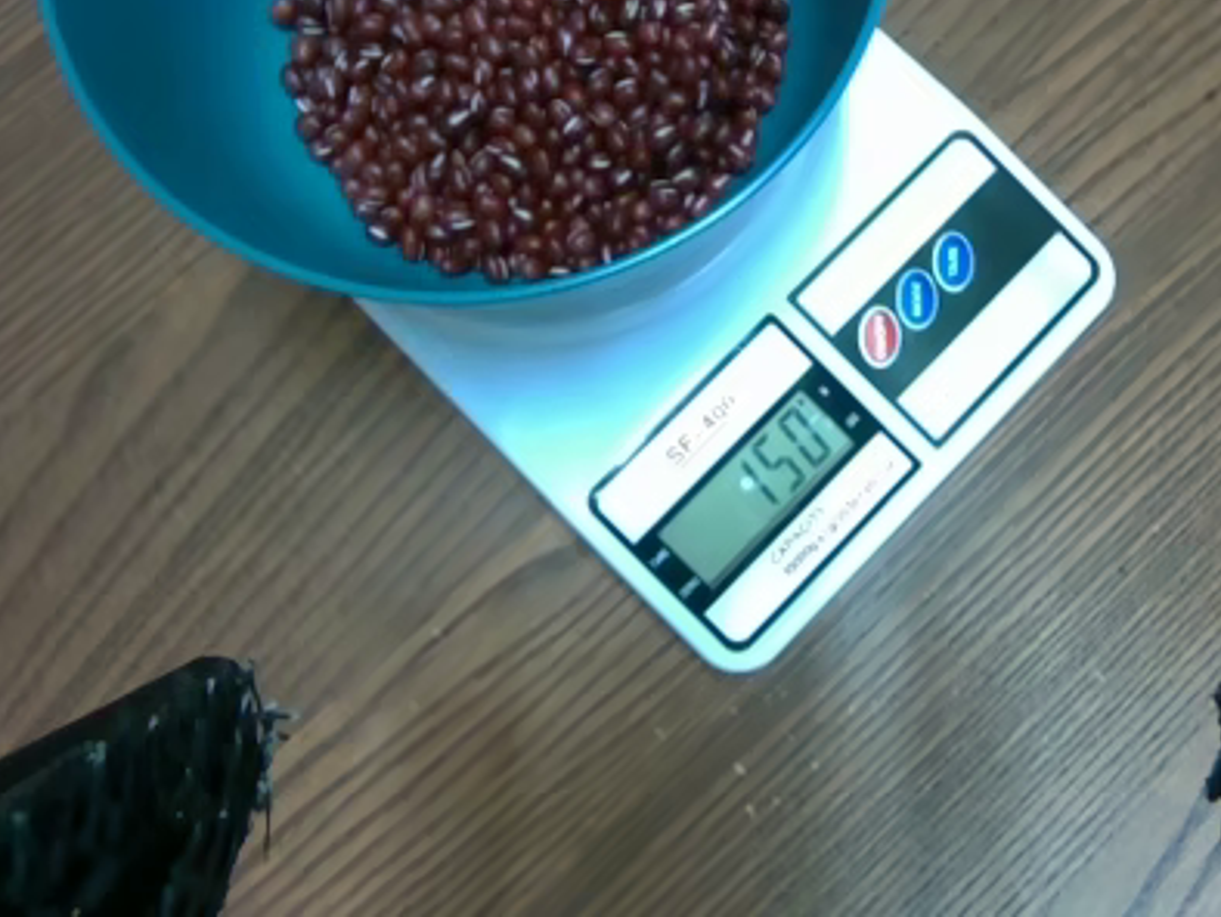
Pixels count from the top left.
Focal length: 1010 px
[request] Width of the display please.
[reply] 2.1 cm
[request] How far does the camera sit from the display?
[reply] 25.9 cm
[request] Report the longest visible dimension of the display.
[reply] 5.1 cm
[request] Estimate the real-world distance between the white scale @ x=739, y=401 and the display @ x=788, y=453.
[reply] 1.9 cm
